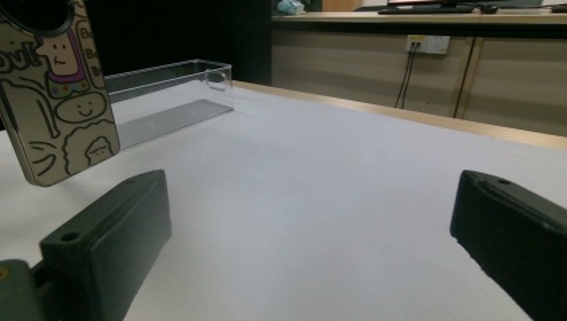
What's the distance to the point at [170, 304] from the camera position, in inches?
about 6.9 inches
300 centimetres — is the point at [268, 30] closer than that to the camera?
yes
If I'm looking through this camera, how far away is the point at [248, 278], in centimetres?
about 19.0 centimetres
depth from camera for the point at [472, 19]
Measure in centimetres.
about 95.0 centimetres
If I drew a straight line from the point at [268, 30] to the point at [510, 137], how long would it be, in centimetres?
about 125.0 centimetres
